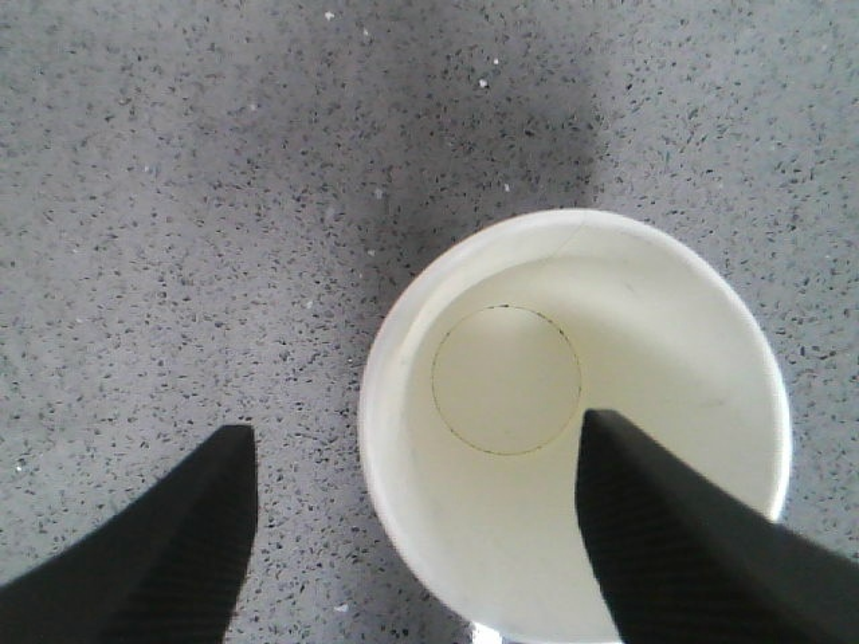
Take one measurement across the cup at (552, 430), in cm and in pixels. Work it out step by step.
Physical size ≈ 8.9 cm
Opposite edges: (397, 551), (732, 291)
Size in pixels = √((732 - 397)² + (551 - 291)²) = 424 px
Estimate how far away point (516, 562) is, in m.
0.170
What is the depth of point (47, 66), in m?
0.278
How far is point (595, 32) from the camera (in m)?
0.273
